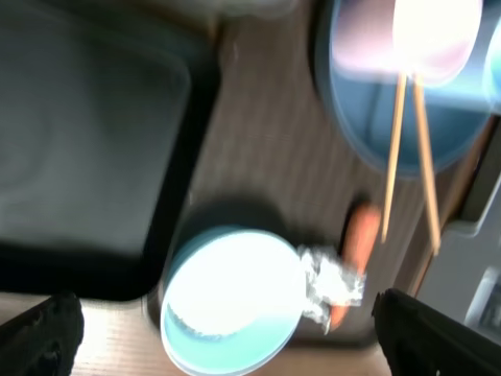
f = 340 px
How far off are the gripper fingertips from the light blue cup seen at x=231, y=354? about 8.8 in
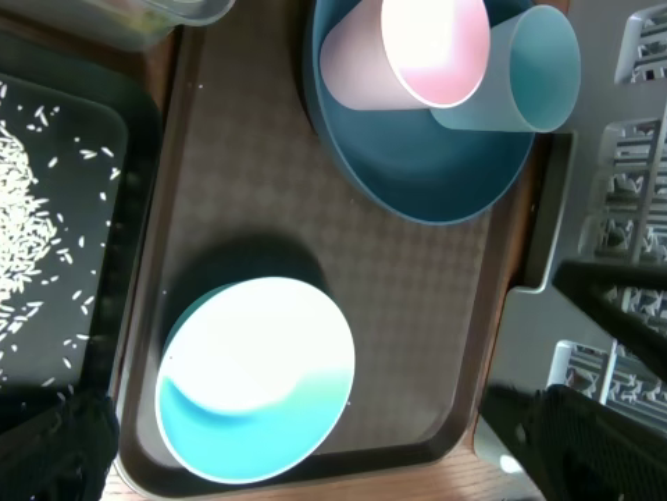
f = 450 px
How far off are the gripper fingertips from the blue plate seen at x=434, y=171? about 11.2 in
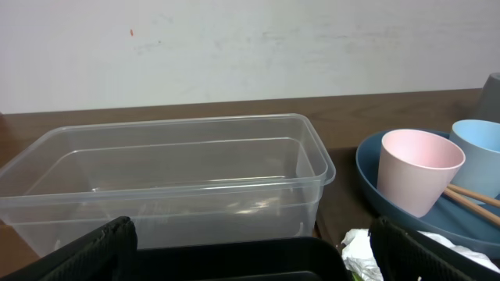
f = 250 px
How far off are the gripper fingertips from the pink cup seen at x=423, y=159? about 11.1 in
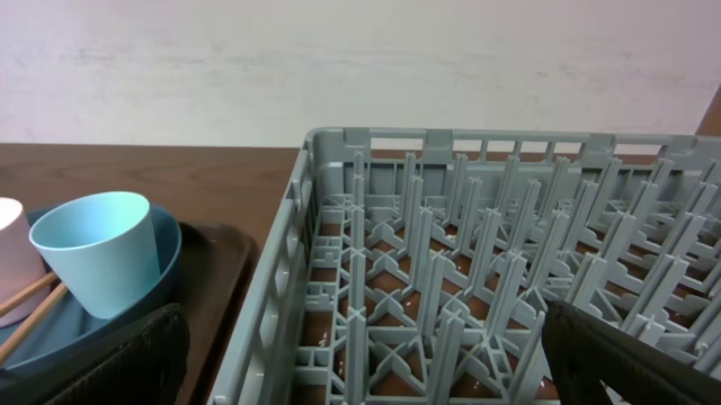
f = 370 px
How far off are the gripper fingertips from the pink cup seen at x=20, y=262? about 12.3 in
